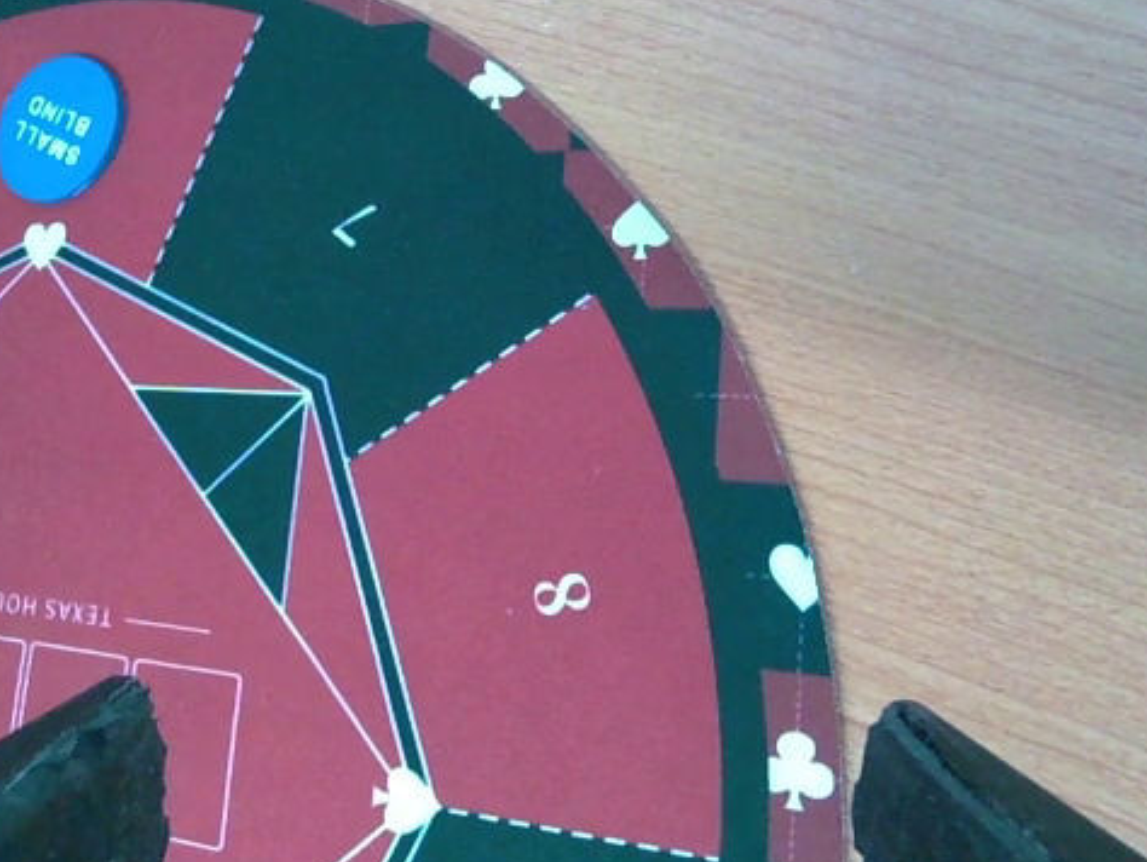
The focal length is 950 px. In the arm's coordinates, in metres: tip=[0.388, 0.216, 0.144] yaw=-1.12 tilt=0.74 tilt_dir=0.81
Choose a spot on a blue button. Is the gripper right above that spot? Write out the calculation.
Blue button: at (61, 119)
Spot straight below the gripper: (694, 655)
Error right in the picture ≈ -0.192 m
Error up in the picture ≈ 0.162 m
Picture right, in the arm's axes = (cos(yaw), sin(yaw)) = (cos(-1.12), sin(-1.12)) = (0.436, -0.900)
Picture up, in the arm's axes = (-sin(yaw), cos(yaw)) = (0.900, 0.436)
Move = error right × picture right + error up × picture up = -0.192 × (0.436, -0.900) + 0.162 × (0.900, 0.436) = (0.062, 0.243) m
New position = tip + move = (0.388, 0.216) + (0.062, 0.243) = (0.450, 0.459) m
Length of the move = √(0.062² + 0.243²) = 0.251 m
Lined up (within 0.02 m)? 0.251 ≥ 0.02, so no
